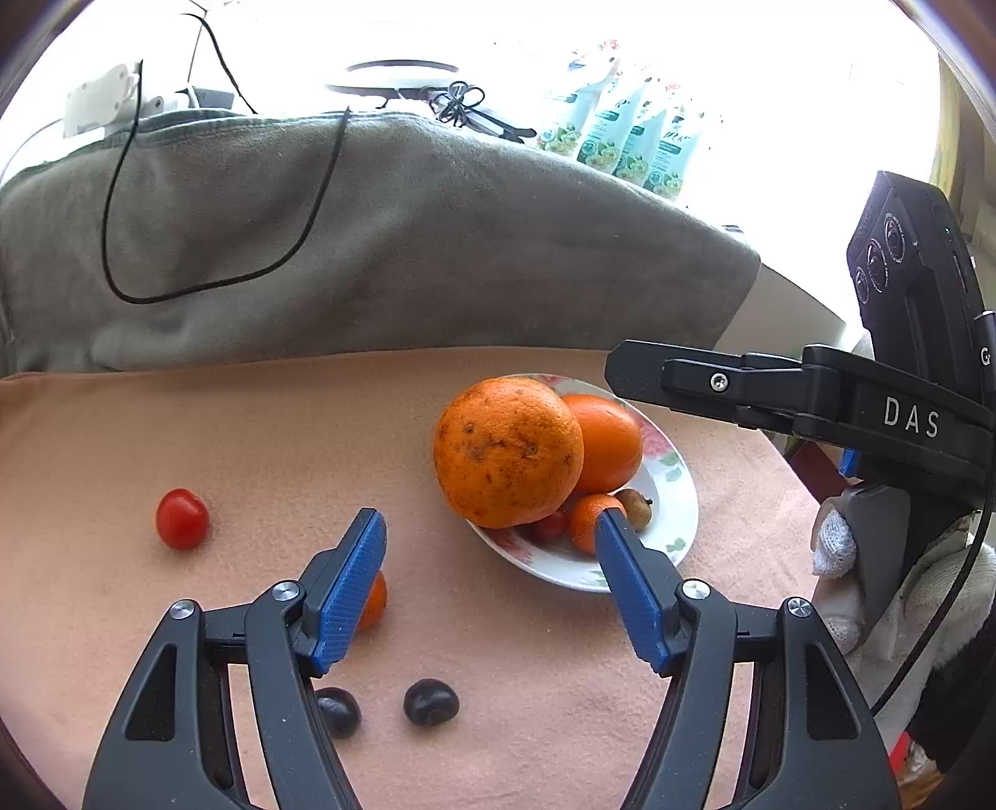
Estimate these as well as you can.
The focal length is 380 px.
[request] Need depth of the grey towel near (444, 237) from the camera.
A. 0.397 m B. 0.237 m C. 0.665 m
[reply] B
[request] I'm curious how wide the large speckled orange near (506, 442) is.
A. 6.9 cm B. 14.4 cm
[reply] A
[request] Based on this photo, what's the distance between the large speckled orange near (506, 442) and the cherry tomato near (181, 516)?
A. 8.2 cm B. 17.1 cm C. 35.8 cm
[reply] B
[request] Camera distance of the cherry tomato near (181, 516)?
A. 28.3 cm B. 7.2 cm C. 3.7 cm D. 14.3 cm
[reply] D
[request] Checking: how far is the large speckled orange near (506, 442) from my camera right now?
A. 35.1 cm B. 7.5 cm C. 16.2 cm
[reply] C
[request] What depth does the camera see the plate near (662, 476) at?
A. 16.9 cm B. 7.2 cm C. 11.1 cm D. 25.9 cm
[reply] D
